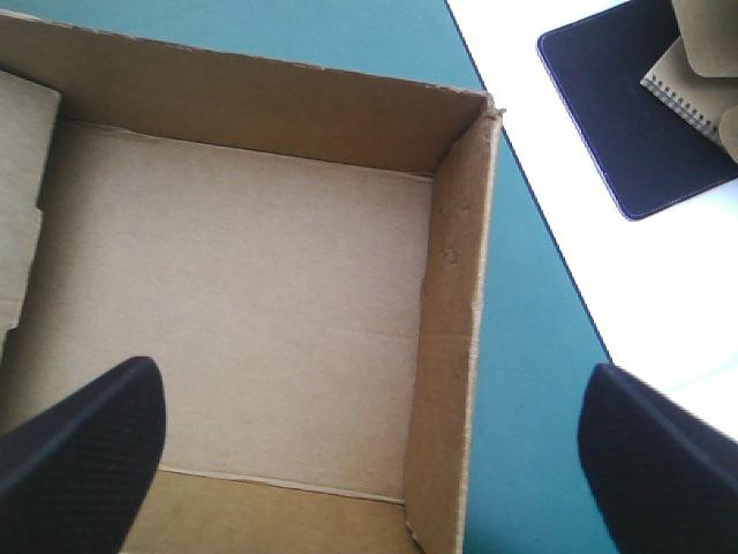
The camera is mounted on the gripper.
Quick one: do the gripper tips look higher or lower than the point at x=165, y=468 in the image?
higher

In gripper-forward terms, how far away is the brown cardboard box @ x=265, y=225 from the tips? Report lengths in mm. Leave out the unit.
223

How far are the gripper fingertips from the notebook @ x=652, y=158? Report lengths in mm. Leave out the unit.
321

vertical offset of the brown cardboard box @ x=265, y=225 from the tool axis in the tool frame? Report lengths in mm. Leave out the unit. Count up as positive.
-34

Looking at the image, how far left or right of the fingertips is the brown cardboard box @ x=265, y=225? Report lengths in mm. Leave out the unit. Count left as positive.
63

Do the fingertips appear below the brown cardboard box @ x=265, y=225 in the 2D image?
yes

